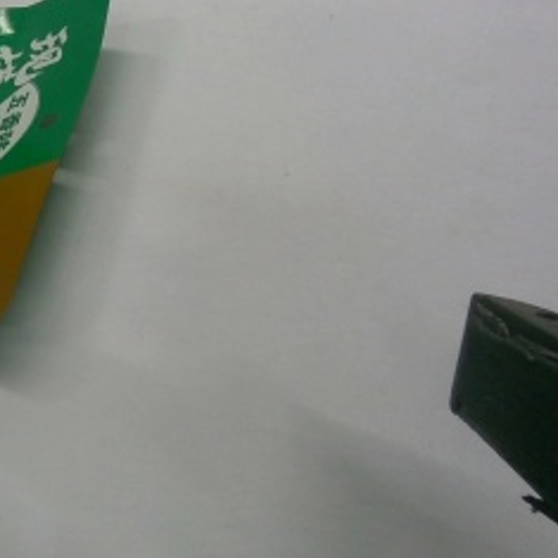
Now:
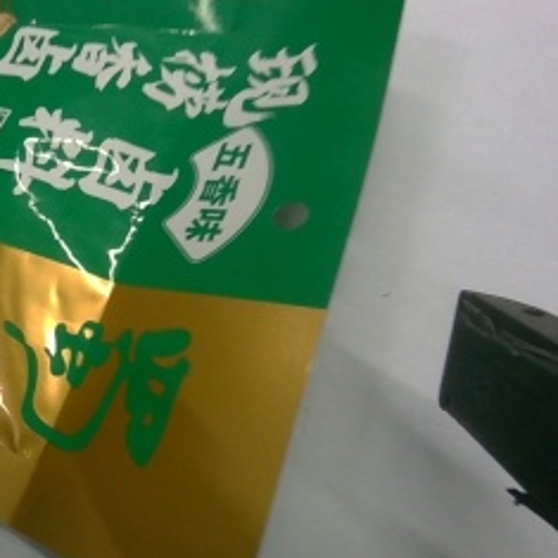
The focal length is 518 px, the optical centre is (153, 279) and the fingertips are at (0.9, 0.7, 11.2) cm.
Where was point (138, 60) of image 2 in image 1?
out of view
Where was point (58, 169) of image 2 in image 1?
out of view
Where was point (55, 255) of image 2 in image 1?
out of view
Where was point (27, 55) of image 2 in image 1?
out of view
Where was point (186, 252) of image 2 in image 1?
out of view
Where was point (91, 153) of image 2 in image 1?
out of view
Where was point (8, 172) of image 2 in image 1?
out of view
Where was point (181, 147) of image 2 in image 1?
out of view
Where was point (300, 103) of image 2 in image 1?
[57, 61]
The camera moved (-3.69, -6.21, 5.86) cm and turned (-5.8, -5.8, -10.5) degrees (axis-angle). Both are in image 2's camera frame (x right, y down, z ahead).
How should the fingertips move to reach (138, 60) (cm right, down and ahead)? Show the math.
Match in image 1: out of view, so can't triangulate
Depth by eye ≈ 15.6 cm
Right of the camera = (x − centre x) × depth / focal length = (138 − 153) × 15.6 / 518 = -0.5 cm
Down from the camera = (y − centre y) × depth / focal length = (60 − 279) × 15.6 / 518 = -6.6 cm
Offset = (right, down, depth) − fingertips = (-0.5, -6.6, 15.6) − (0.9, 0.7, 11.2) = (-1.4, -7.3, 4.4) cm
Would the fingertips close on that exact spot? no
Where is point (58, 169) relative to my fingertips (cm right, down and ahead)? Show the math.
Match in image 1: out of view, so can't triangulate
Depth by eye ≈ 14.2 cm
Right of the camera = (x − centre x) × depth / focal length = (58 − 153) × 14.2 / 518 = -2.6 cm
Down from the camera = (y − centre y) × depth / focal length = (169 − 279) × 14.2 / 518 = -3.0 cm
Offset = (right, down, depth) − fingertips = (-2.6, -3.0, 14.2) − (0.9, 0.7, 11.2) = (-3.5, -3.7, 3.0) cm
Would the fingertips close on that exact spot? no
